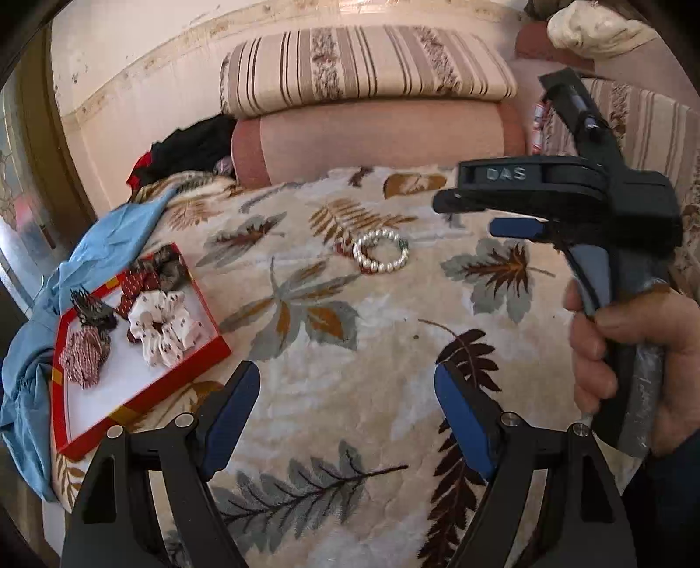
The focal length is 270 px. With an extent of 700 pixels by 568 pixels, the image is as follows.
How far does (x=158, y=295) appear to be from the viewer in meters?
0.24

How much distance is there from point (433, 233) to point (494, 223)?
139mm

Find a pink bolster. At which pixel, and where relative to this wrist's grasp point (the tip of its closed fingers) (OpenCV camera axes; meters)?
(381, 140), offset (0.078, -0.398, 0.435)

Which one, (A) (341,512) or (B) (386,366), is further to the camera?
(B) (386,366)

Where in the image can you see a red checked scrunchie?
(83,354)

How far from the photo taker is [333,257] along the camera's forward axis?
34.3cm

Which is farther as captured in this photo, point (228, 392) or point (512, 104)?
point (512, 104)

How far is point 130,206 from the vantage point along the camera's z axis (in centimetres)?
55.1

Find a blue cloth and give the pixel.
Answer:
(40, 350)

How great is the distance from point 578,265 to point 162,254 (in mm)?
435

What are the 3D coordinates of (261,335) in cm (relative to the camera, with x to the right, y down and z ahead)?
(-8.8, 4.3, 26.2)

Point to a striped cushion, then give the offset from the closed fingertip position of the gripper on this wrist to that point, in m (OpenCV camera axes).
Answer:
(363, 66), offset (0.035, -0.546, 0.316)

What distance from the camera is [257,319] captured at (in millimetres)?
278

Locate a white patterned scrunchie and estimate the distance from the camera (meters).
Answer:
[164, 326], 0.231 meters

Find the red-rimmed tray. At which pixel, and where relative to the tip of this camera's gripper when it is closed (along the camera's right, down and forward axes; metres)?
[206,365], offset (-0.137, 0.036, 0.097)

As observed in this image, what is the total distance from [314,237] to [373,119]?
38.3cm

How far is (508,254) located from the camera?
1.025 ft

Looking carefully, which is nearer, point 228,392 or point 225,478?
point 228,392

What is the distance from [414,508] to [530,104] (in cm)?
92.9

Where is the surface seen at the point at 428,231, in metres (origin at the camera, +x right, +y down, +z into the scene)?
(0.114, -0.087, 0.362)

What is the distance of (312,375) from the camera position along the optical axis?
0.22 metres

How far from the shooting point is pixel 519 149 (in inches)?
22.25

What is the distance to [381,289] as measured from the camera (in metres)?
0.29
